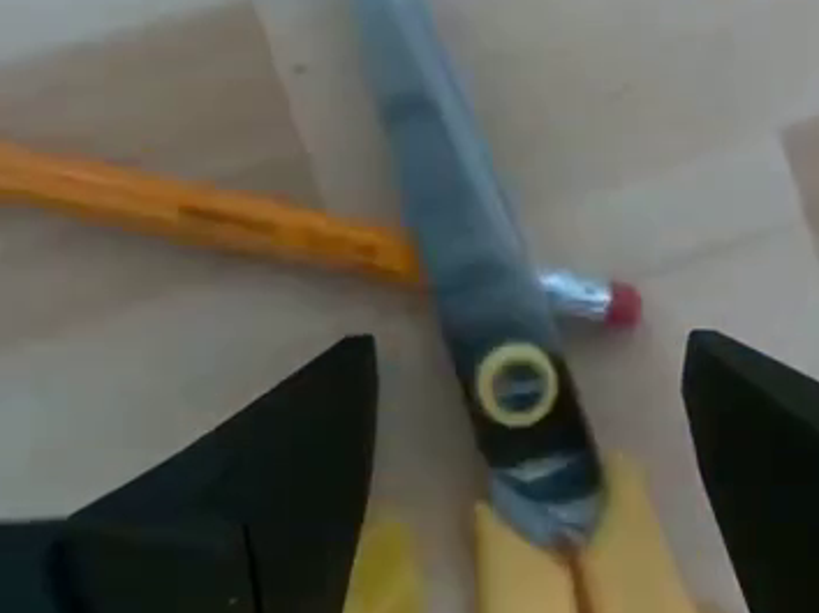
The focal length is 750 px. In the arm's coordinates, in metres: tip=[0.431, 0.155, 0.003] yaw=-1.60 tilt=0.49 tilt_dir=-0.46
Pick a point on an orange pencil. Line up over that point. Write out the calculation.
Orange pencil: pixel (45, 179)
Spot straight below the gripper: (509, 366)
Gap right in the image ~ -0.064 m
Gap up in the image ~ 0.025 m
Image right, in the arm's axes = (cos(yaw), sin(yaw)) = (cos(-1.60), sin(-1.60)) = (-0.029, -1.000)
Image up, in the arm's axes = (-sin(yaw), cos(yaw)) = (1.000, -0.029)
Move = gap right * image right + gap up * image up = -0.064 * (-0.029, -1.000) + 0.025 * (1.000, -0.029) = (0.027, 0.063) m
New position = tip + move = (0.431, 0.155) + (0.027, 0.063) = (0.458, 0.218) m
Distance to move = sqrt(0.027**2 + 0.063**2) = 0.069 m
Lined up before moving (within 0.02 m)? 0.069 >= 0.02, so no
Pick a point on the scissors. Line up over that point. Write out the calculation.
Scissors: pixel (475, 318)
Spot straight below the gripper: (509, 366)
Gap right in the image ~ -0.007 m
Gap up in the image ~ 0.007 m
Image right, in the arm's axes = (cos(yaw), sin(yaw)) = (cos(-1.60), sin(-1.60)) = (-0.029, -1.000)
Image up, in the arm's axes = (-sin(yaw), cos(yaw)) = (1.000, -0.029)
Move = gap right * image right + gap up * image up = -0.007 * (-0.029, -1.000) + 0.007 * (1.000, -0.029) = (0.007, 0.007) m
New position = tip + move = (0.431, 0.155) + (0.007, 0.007) = (0.438, 0.162) m
Distance to move = sqrt(0.007**2 + 0.007**2) = 0.010 m
Lined up before moving (within 0.02 m)? 0.010 < 0.02, so yes
